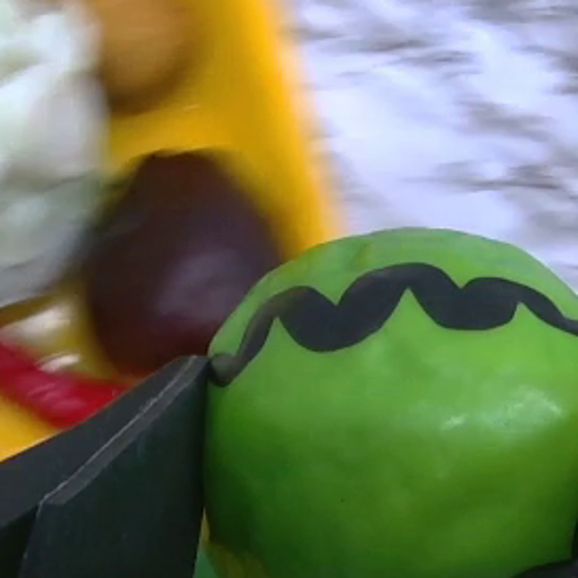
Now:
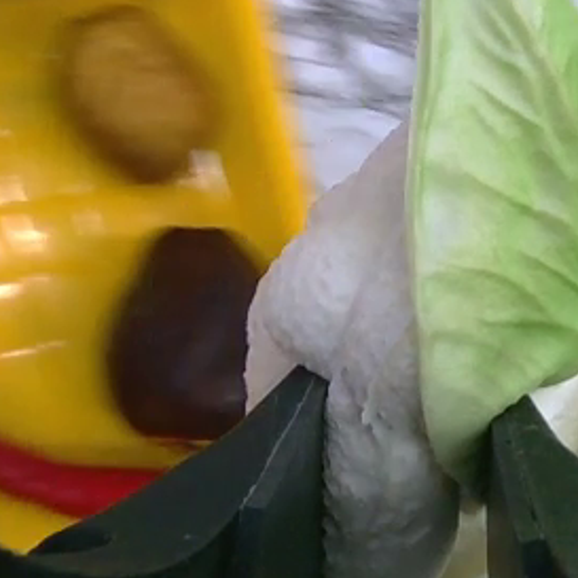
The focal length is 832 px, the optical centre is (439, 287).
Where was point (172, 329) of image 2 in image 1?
[153, 243]
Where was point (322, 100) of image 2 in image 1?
[329, 41]
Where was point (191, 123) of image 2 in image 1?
[176, 41]
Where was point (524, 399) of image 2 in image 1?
moved
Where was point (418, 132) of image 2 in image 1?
moved
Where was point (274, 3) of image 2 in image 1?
out of view
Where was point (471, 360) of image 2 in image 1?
moved
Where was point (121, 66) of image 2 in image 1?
out of view
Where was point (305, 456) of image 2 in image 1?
on the gripper
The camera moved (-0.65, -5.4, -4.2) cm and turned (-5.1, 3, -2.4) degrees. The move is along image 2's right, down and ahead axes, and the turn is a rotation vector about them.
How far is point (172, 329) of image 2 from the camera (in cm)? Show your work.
Same point in image 1: (153, 243)
Lens distortion: small
Corrected for the turn = (153, 243) rotated by (5.1, -3, 2.4) degrees = (104, 153)
Parallax in y = 153 - 329 = -176 px
Pixels from centre = 153 - 287 = -134 px
Depth = (focal length * move down - pixels from centre * move ahead) / parallax = (832 * (-5.4) - (-134) * (-4.2)) / (-176) = (-4492.8 - 562.8) / (-176) = -5055.6 / (-176) = 28.7 cm
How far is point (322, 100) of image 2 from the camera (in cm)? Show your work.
Same point in image 1: (329, 41)
Lens distortion: small
Corrected for the turn = (329, 41) rotated by (5.1, -3, 2.4) degrees = (293, -50)
Parallax in y = -50 - 100 = -150 px
Pixels from centre = -50 - 287 = -337 px
Depth = (focal length * move down - pixels from centre * move ahead) / parallax = (832 * (-5.4) - (-337) * (-4.2)) / (-150) = (-4492.8 - 1415.4) / (-150) = -5908.2 / (-150) = 39.4 cm
